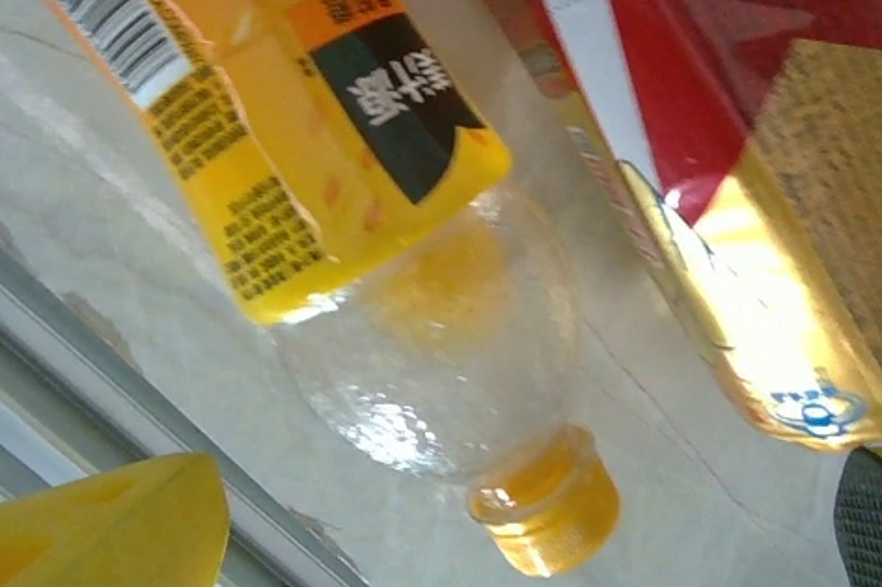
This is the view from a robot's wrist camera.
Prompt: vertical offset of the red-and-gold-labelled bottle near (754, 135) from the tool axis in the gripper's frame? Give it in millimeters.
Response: up 30 millimeters

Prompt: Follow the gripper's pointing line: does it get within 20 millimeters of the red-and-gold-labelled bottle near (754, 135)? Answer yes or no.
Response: no

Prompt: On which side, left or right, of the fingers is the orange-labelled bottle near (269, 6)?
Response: left

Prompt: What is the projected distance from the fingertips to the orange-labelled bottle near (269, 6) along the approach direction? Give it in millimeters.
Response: 54 millimeters

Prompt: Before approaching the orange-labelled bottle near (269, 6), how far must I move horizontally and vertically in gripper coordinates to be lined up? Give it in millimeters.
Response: left 43 millimeters / up 50 millimeters

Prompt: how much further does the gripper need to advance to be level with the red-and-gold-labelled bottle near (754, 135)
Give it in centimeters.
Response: 5.0 centimeters

